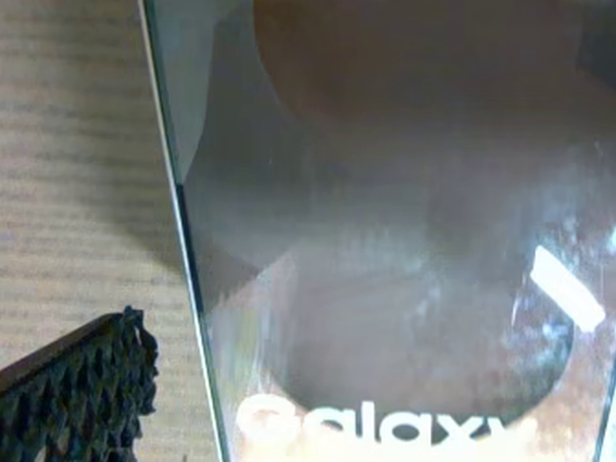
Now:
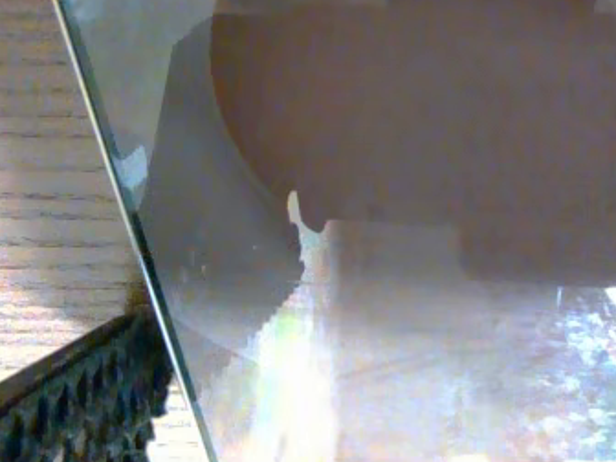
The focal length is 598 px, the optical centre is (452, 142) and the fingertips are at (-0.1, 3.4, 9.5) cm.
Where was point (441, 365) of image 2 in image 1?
[418, 279]
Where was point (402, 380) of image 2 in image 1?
[380, 293]
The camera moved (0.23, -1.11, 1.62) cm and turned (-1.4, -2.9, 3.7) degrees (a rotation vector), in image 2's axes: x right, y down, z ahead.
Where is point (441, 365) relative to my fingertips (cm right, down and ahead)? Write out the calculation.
Match in image 1: (418, 279)
Lens distortion: small
Corrected for the turn = (418, 279) rotated by (1.4, 2.9, -3.7) degrees = (457, 264)
Parallax in y = 264 − 365 = -101 px
Pixels from centre = 264 − 142 = 122 px
Depth = (focal length × move down − pixels from centre × move ahead) ÷ parallax = (598 × (-1.11) − 122 × 1.62) ÷ (-101) = (-663.78 − 197.64) ÷ (-101) = -861.42 ÷ (-101) = 8.5 cm
Right of the camera = (x − centre x) × depth ÷ focal length = (441 − 452) × 8.5 ÷ 598 = -0.2 cm
Down from the camera = (y − centre y) × depth ÷ focal length = (365 − 142) × 8.5 ÷ 598 = 3.2 cm
Offset = (right, down, depth) − fingertips = (-0.2, 3.2, 8.5) − (-0.1, 3.4, 9.5) = (-0.1, -0.2, -1.0) cm
Would the fingertips close on that exact spot? yes
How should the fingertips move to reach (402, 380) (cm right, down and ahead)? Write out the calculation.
Match in image 1: (380, 293)
Lens distortion: small
Corrected for the turn = (380, 293) rotated by (1.4, 2.9, -3.7) degrees = (420, 280)
Parallax in y = 280 − 380 = -100 px
Pixels from centre = 280 − 142 = 138 px
Depth = (focal length × move down − pixels from centre × move ahead) ÷ parallax = (598 × (-1.11) − 138 × 1.62) ÷ (-100) = (-663.78 − 223.56) ÷ (-100) = -887.34 ÷ (-100) = 8.9 cm
Right of the camera = (x − centre x) × depth ÷ focal length = (402 − 452) × 8.9 ÷ 598 = -0.7 cm
Down from the camera = (y − centre y) × depth ÷ focal length = (380 − 142) × 8.9 ÷ 598 = 3.5 cm
Offset = (right, down, depth) − fingertips = (-0.7, 3.5, 8.9) − (-0.1, 3.4, 9.5) = (-0.6, 0.1, -0.6) cm
Would the fingertips close on that exact spot? yes
